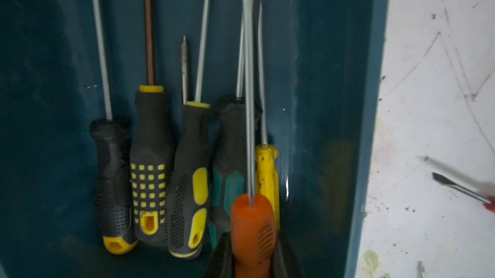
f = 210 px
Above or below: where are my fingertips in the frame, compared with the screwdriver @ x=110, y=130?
below

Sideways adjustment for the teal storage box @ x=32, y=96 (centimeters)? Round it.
left: 11 cm

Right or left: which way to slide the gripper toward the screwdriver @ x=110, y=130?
left

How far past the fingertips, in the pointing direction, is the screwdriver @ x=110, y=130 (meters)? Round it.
0.05 m

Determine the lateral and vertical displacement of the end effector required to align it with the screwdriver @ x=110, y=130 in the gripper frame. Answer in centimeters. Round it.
left: 8 cm, up: 3 cm

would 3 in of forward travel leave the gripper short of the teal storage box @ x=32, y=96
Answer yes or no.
no

